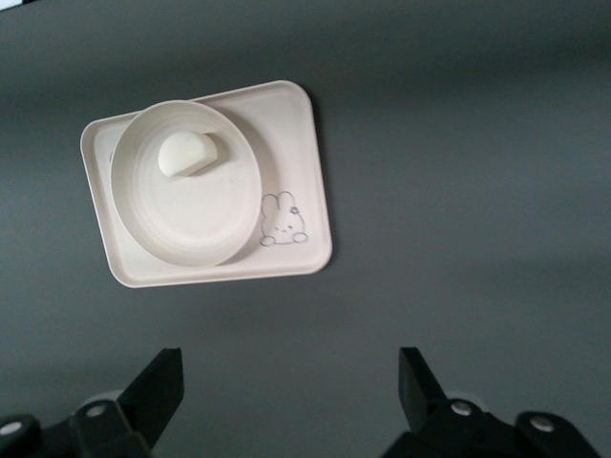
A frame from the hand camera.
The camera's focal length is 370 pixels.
In a selfie-style mirrored version of this photo, is the plate located at (206,214) on the left side?
=> no
To centre the bun located at (186,155) in the frame, would a right or left pan of the camera help?
=> left
